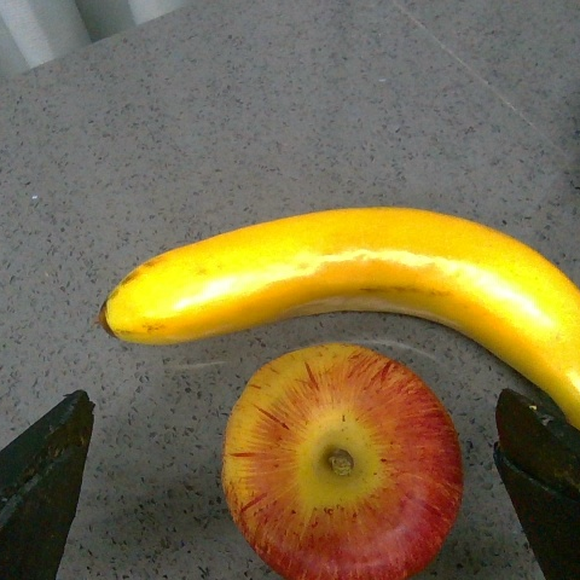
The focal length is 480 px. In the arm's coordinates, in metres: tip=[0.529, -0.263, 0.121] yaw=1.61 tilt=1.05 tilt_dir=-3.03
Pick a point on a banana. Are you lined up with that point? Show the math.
Banana: pixel (363, 272)
Where the gripper would land, going straight down: (284, 432)
Error right in the picture ~ 0.029 m
Error up in the picture ~ 0.063 m
Picture right, in the arm's axes = (cos(yaw), sin(yaw)) = (cos(1.61), sin(1.61)) = (-0.039, 0.999)
Picture up, in the arm's axes = (-sin(yaw), cos(yaw)) = (-0.999, -0.039)
Move = error right * picture right + error up * picture up = 0.029 * (-0.039, 0.999) + 0.063 * (-0.999, -0.039) = (-0.064, 0.027) m
New position = tip + move = (0.529, -0.263) + (-0.064, 0.027) = (0.465, -0.236) m
Distance to move = sqrt((-0.064)**2 + 0.027**2) = 0.069 m
Lined up (within 0.02 m)? 0.069 >= 0.02, so no
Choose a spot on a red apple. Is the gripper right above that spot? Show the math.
Red apple: pixel (343, 460)
Where the gripper would land, going straight down: (284, 432)
Error right in the picture ~ 0.015 m
Error up in the picture ~ -0.007 m
Picture right, in the arm's axes = (cos(yaw), sin(yaw)) = (cos(1.61), sin(1.61)) = (-0.039, 0.999)
Picture up, in the arm's axes = (-sin(yaw), cos(yaw)) = (-0.999, -0.039)
Move = error right * picture right + error up * picture up = 0.015 * (-0.039, 0.999) + (-0.007) * (-0.999, -0.039) = (0.006, 0.015) m
New position = tip + move = (0.529, -0.263) + (0.006, 0.015) = (0.535, -0.248) m
Distance to move = sqrt(0.006**2 + 0.015**2) = 0.016 m
Lined up (within 0.02 m)? 0.016 < 0.02, so yes
